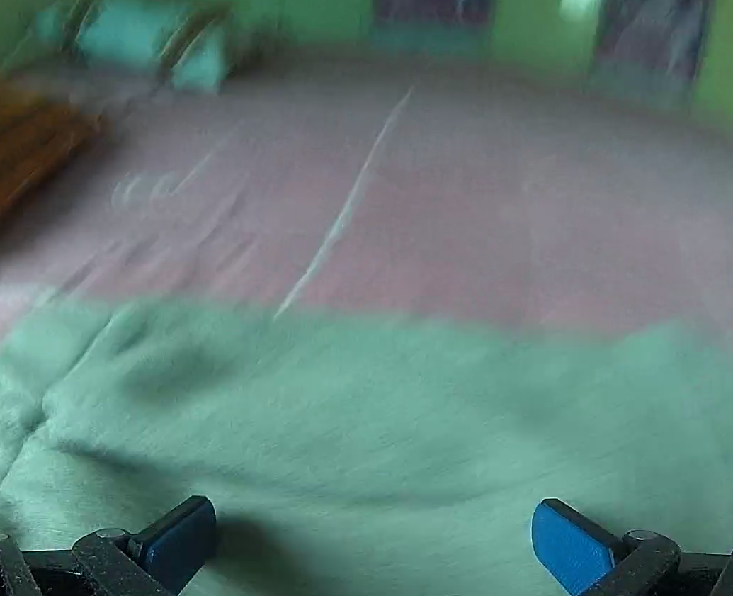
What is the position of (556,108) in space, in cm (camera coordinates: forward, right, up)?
(76.1, 29.2, 30.7)

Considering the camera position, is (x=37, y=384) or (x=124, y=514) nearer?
(x=124, y=514)

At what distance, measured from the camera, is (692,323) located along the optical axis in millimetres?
303

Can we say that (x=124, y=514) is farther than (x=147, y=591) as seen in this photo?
Yes

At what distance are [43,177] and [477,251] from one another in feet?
1.320

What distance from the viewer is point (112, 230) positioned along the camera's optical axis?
354 millimetres

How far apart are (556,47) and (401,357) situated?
1.708 meters

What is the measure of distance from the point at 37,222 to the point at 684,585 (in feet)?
1.470

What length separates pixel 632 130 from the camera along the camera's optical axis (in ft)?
2.387

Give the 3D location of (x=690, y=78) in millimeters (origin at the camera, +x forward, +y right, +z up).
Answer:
(1504, 1116, 824)

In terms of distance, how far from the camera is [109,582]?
2.80 inches

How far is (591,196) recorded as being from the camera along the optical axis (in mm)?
449

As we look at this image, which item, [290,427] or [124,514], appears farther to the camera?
[290,427]

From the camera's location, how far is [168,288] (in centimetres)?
29.3

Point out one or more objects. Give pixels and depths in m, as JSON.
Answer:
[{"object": "white patterned pillow", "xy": [141, 42], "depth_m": 0.682}, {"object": "pink bedsheet", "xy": [445, 206], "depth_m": 0.400}]

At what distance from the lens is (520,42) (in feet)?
5.176

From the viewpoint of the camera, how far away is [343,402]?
20.8cm

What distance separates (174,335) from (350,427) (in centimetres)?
8.1
